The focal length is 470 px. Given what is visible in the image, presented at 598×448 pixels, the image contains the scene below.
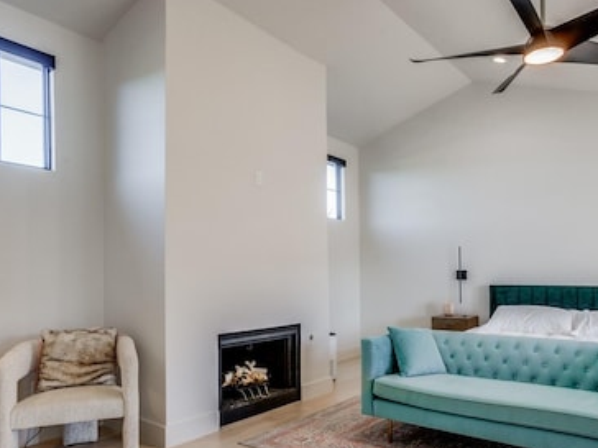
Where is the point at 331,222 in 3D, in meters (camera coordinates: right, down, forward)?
(0.47, 0.00, 6.64)

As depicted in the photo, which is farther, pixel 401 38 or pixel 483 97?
pixel 483 97

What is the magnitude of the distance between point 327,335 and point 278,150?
1974mm

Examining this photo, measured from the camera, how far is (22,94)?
12.6 ft

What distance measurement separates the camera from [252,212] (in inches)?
164

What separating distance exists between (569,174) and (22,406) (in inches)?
225

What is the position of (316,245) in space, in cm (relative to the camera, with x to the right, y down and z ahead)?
(19, 24, 483)

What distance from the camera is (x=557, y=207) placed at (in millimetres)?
5401

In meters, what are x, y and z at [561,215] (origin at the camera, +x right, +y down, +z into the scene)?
(3.10, -0.09, 5.37)

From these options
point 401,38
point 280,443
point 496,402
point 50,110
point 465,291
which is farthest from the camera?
point 465,291

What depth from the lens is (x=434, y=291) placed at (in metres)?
6.20

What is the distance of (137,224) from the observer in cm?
372

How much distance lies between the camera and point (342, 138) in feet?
22.6

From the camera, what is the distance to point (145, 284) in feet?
11.8

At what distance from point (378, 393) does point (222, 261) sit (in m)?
1.63

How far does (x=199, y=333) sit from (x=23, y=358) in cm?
116

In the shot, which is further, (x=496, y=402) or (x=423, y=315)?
(x=423, y=315)

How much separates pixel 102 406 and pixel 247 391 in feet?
4.96

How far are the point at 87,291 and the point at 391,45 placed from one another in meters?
3.77

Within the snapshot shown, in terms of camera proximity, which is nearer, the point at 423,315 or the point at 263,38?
the point at 263,38

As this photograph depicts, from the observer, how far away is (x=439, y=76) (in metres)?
5.77

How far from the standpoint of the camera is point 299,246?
4.64 m

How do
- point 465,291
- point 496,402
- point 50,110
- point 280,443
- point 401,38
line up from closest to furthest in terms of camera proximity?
point 496,402, point 280,443, point 50,110, point 401,38, point 465,291
